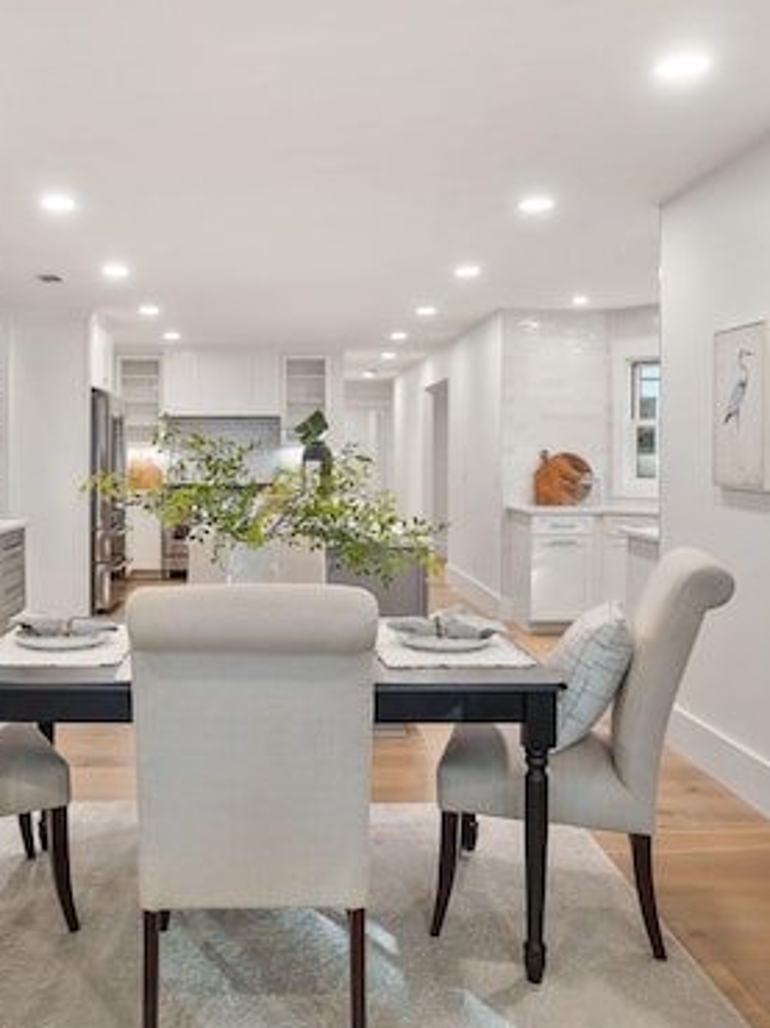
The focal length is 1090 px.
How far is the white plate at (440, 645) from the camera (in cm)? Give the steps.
Endpoints: (399, 640), (492, 644)
True size ≈ 24.7 cm
Size in pixels = √((492 − 399)² + (644 − 640)²) = 93 px
Depth = focal length × true size ÷ size in pixels = 1090 × 24.7 ÷ 93 = 289.5 cm
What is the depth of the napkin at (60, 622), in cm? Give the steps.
Endpoints: (14, 622), (120, 628)
True size ≈ 30.1 cm
Size in pixels = √((120 − 14)² + (628 − 622)²) = 106 px
Depth = focal length × true size ÷ size in pixels = 1090 × 30.1 ÷ 106 = 309.5 cm
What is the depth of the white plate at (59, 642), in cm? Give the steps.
Endpoints: (14, 636), (115, 635)
True size ≈ 27.2 cm
Size in pixels = √((115 − 14)² + (636 − 635)²) = 101 px
Depth = focal length × true size ÷ size in pixels = 1090 × 27.2 ÷ 101 = 293.5 cm
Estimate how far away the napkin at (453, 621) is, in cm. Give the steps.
Endpoints: (386, 622), (500, 623)
True size ≈ 32.0 cm
Size in pixels = √((500 − 386)² + (623 − 622)²) = 114 px
Depth = focal length × true size ÷ size in pixels = 1090 × 32.0 ÷ 114 = 306.0 cm
